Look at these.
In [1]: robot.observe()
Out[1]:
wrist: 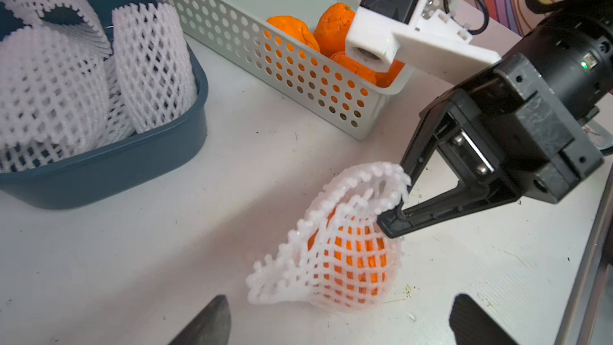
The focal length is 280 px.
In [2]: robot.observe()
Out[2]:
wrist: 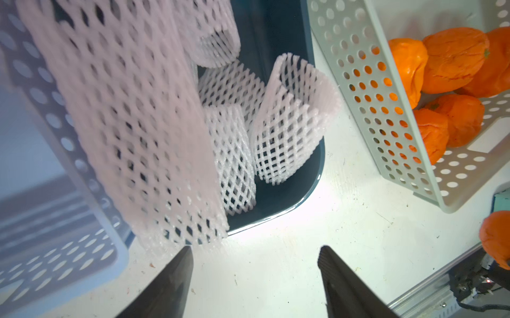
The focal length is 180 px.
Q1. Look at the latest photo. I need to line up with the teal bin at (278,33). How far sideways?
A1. Right 2.1 cm

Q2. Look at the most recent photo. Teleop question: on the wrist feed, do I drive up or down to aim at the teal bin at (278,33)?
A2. Up

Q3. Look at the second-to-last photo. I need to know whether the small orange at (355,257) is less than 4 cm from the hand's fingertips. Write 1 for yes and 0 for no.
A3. 0

